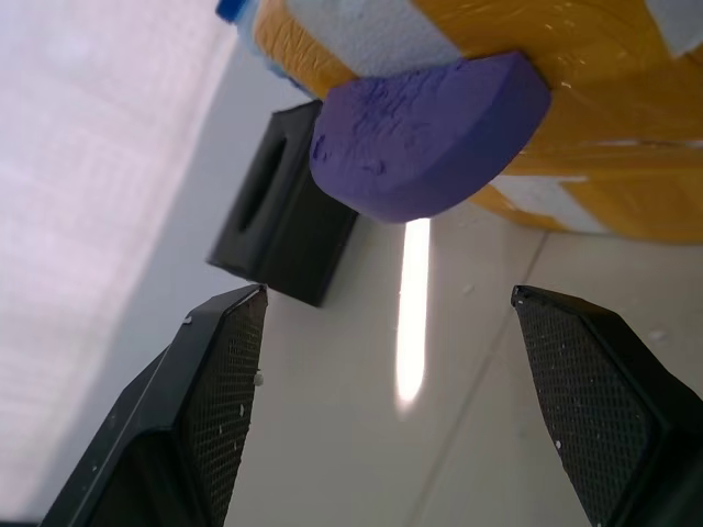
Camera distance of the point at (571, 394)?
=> Depth: 7.8 centimeters.
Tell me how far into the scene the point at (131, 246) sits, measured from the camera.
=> 61.7 centimeters from the camera.
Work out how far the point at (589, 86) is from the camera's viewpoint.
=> Roughly 9.0 centimeters from the viewpoint.
